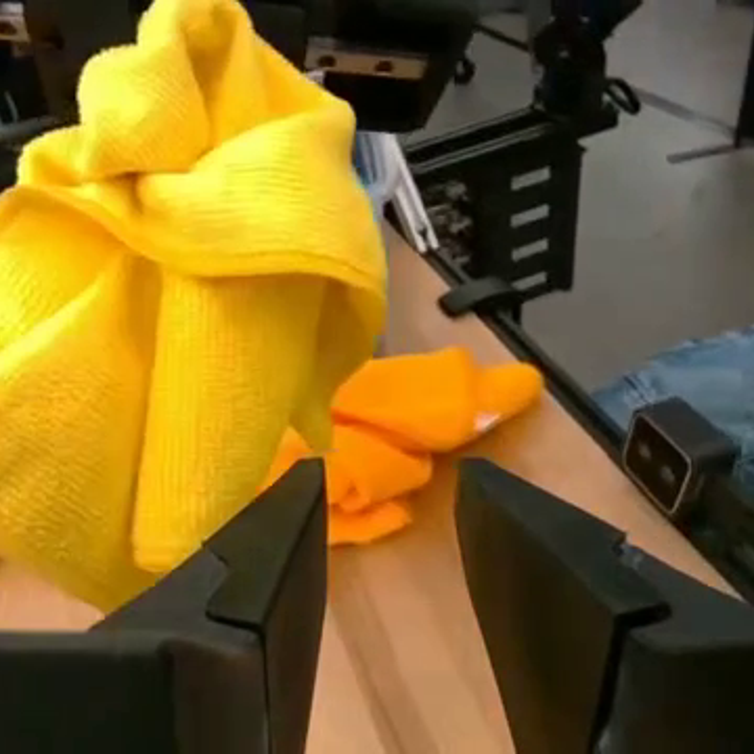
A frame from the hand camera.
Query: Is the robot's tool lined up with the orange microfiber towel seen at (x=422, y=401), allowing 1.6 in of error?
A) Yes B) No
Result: B
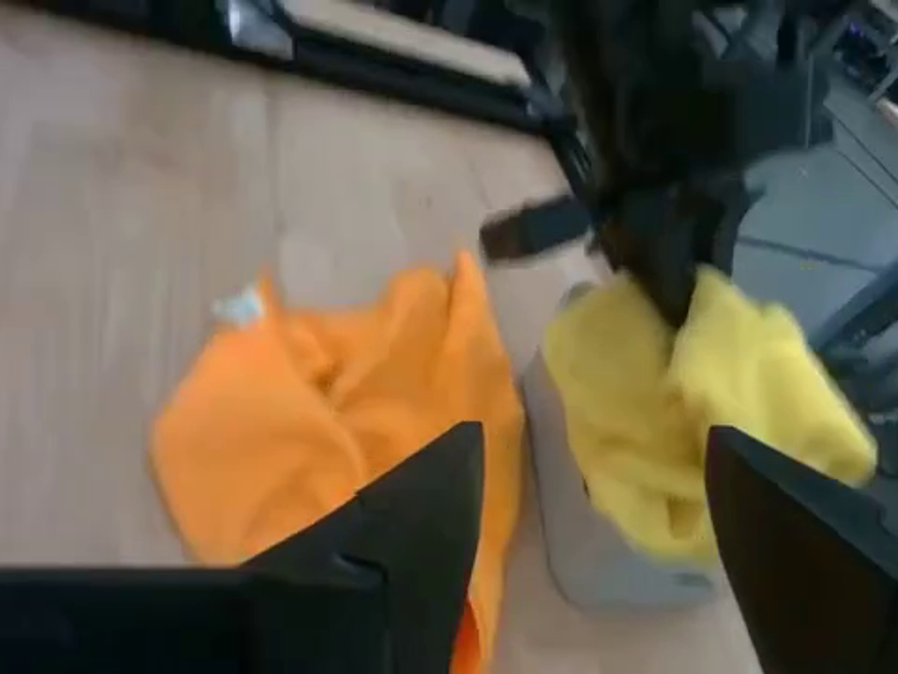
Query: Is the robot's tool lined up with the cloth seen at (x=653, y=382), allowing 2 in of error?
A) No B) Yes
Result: A
